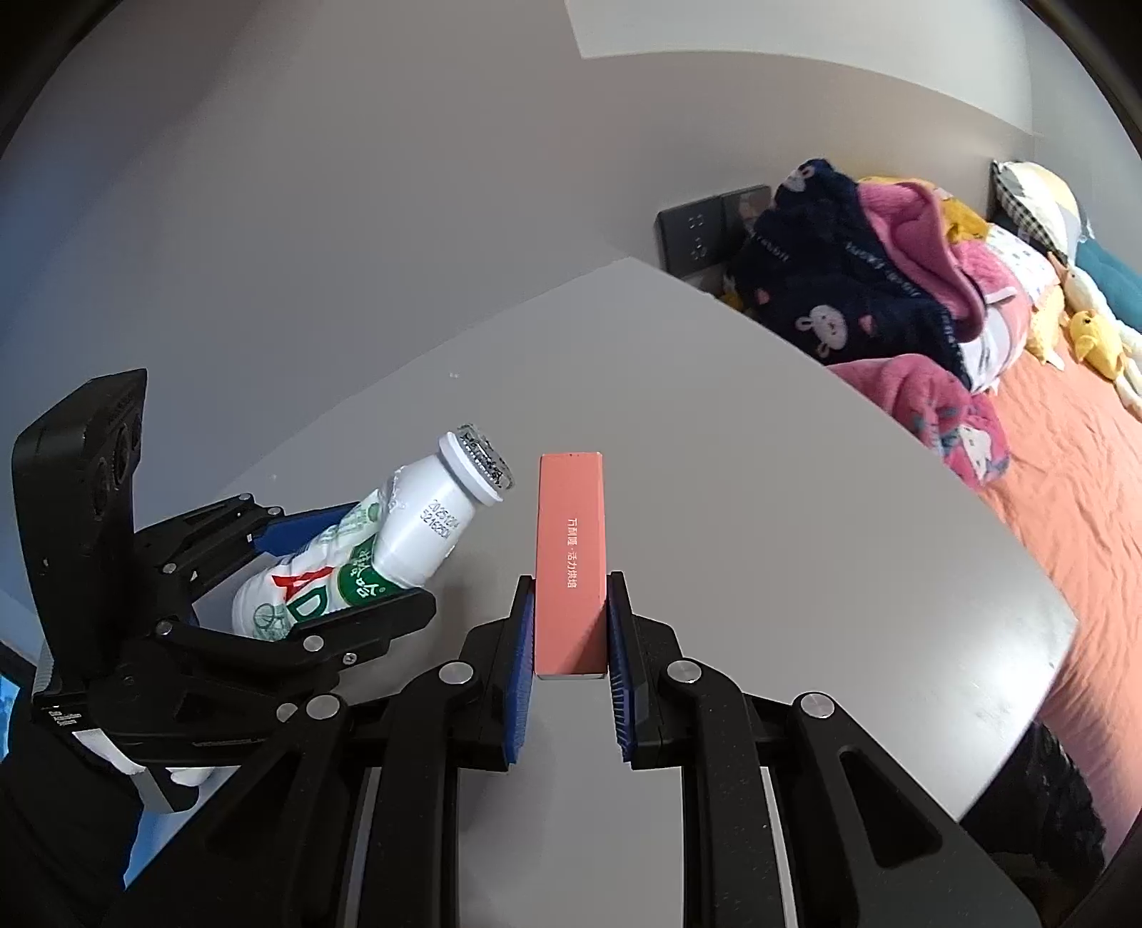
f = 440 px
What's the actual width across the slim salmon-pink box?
0.7 inches
